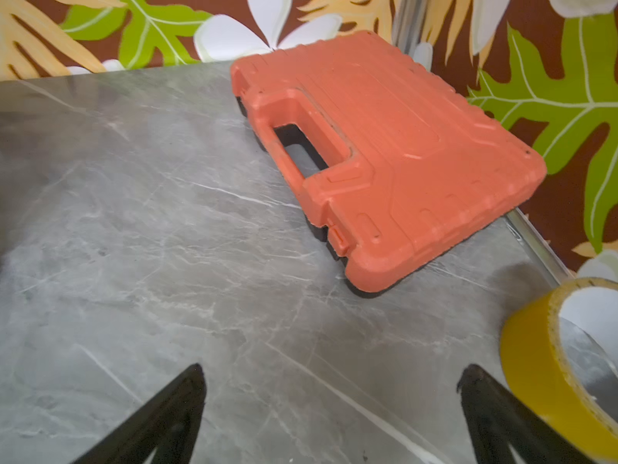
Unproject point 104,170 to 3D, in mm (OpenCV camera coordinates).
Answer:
(-202, -57, 279)

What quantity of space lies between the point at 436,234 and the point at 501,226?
119 millimetres

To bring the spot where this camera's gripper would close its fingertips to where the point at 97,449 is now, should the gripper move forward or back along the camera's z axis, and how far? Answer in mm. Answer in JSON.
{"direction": "back", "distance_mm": 30}

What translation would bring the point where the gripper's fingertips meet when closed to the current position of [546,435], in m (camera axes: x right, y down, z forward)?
(0.049, -0.004, -0.036)

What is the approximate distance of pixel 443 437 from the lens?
0.153 metres

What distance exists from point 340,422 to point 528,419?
121 mm

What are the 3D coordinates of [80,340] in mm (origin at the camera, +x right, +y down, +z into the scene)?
(-155, 69, 192)

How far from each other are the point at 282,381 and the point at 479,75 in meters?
0.402

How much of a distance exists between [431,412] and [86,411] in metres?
0.213

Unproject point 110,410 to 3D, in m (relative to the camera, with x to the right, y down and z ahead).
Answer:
(-0.120, 0.101, 0.170)

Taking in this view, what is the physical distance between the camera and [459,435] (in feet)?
0.501

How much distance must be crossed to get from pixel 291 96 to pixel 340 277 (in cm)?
16.5

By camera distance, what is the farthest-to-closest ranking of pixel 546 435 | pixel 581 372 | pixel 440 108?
pixel 440 108, pixel 581 372, pixel 546 435

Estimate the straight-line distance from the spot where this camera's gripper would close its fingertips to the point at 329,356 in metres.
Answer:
0.090

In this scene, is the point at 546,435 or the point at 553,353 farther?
the point at 553,353

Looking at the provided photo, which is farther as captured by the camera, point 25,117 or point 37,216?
point 25,117

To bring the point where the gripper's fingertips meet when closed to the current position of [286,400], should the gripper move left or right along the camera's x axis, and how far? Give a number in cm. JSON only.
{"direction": "left", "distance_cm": 2.3}

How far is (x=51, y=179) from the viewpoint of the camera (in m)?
0.273

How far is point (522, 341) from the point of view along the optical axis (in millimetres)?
154

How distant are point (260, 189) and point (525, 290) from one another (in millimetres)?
247

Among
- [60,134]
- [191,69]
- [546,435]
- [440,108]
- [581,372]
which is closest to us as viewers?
[546,435]

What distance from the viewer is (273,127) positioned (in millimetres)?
259

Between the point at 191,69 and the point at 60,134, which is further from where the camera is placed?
the point at 191,69

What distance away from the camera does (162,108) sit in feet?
1.100

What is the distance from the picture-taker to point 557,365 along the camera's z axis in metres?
0.128

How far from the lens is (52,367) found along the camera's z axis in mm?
184

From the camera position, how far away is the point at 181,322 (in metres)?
0.196
